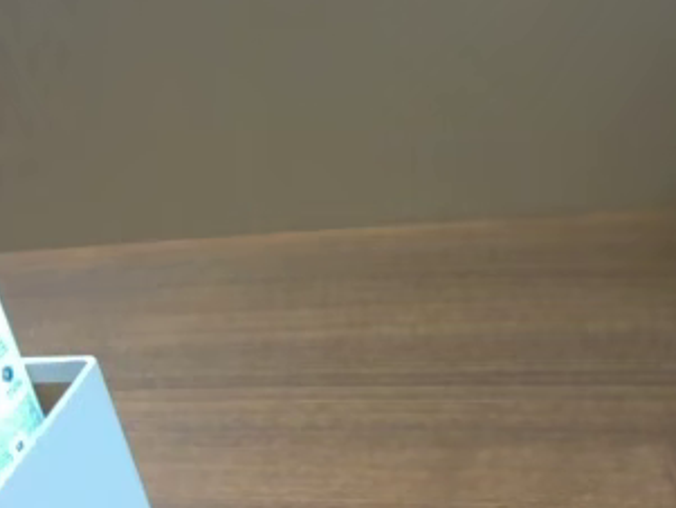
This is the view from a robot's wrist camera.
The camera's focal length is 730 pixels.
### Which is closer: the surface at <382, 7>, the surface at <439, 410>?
surface at <439, 410>

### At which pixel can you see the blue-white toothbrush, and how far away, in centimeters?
Not in frame

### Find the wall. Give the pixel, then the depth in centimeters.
<553, 34>, 53 cm

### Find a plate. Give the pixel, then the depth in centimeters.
Can't see any plate

